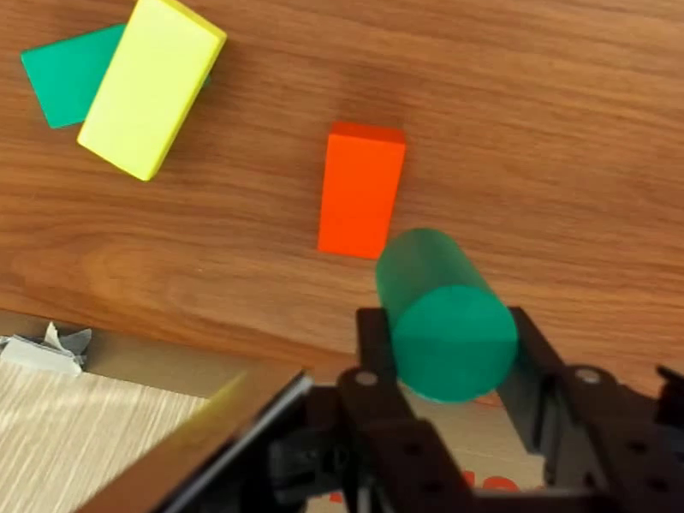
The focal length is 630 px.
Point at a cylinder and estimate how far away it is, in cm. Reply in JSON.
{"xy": [454, 343], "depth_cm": 14.7}
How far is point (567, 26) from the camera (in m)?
0.238
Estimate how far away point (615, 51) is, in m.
0.240
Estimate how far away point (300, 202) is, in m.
0.279
